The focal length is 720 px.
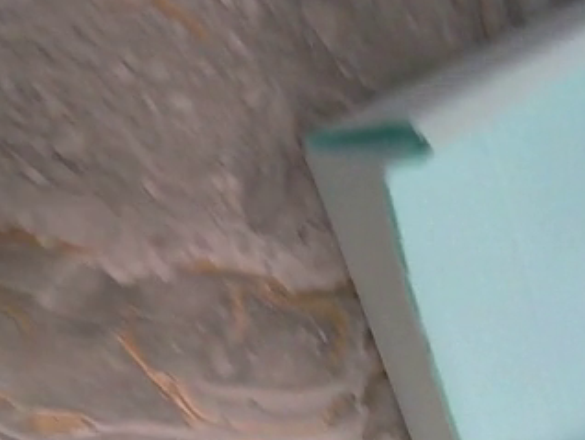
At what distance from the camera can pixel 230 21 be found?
146 mm

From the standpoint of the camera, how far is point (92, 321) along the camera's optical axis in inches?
5.57

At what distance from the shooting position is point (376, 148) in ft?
0.420

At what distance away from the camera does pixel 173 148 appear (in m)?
0.144

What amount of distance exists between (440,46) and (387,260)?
0.054 meters

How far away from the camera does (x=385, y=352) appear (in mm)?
164

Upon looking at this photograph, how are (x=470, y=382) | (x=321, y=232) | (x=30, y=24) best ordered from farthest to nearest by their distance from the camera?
(x=470, y=382) > (x=321, y=232) > (x=30, y=24)

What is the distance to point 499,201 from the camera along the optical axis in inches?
6.99

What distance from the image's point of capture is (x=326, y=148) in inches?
5.76

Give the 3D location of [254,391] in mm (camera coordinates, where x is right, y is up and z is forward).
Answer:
(-8, -38, 158)

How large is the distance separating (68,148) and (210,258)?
0.119 ft

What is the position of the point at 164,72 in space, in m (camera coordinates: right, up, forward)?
(-0.025, 0.029, 0.142)

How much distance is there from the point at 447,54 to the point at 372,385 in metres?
0.077

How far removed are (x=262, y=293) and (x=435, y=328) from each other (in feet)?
0.151

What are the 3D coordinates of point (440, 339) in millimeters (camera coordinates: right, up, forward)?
(36, -29, 176)

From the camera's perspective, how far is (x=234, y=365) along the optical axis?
6.10 inches

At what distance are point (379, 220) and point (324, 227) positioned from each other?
2.5 cm

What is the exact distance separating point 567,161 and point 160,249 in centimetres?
10.4

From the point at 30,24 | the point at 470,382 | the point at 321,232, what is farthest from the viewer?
the point at 470,382

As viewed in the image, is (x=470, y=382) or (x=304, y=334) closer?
(x=304, y=334)

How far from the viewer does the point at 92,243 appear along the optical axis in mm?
140

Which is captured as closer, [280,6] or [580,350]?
[280,6]

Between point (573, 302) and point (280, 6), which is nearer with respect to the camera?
point (280, 6)
